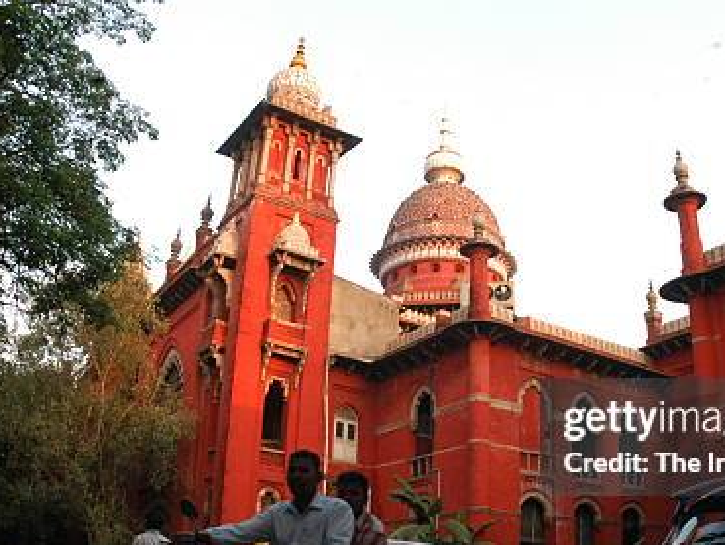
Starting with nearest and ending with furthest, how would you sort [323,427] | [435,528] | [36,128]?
[36,128] → [435,528] → [323,427]

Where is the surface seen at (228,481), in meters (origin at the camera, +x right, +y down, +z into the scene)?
(-3.78, 5.93, 25.99)

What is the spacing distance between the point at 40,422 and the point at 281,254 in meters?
8.53

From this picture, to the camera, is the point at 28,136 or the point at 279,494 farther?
the point at 279,494

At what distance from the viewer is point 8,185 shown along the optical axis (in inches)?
481

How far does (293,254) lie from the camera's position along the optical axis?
2924 centimetres

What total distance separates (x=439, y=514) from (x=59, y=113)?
52.7ft

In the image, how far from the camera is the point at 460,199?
1839 inches

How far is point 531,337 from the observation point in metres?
27.6

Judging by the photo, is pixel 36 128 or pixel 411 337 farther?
pixel 411 337

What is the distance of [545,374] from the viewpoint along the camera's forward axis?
28.1m

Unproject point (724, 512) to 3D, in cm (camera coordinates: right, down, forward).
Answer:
(260, 173, 631)

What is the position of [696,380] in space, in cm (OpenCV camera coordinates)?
(967, 313, 2557)

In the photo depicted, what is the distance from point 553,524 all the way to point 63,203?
18778mm

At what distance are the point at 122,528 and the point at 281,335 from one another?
24.0 feet

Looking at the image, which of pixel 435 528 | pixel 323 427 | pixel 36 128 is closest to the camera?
pixel 36 128

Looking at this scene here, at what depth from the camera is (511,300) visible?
117 feet

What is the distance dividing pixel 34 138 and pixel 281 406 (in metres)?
18.0

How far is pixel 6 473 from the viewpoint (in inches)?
1136

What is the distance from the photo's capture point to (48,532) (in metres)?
26.6

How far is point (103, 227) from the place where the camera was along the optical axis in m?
13.1

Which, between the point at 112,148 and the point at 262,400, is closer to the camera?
the point at 112,148

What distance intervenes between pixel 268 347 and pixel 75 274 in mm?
14891
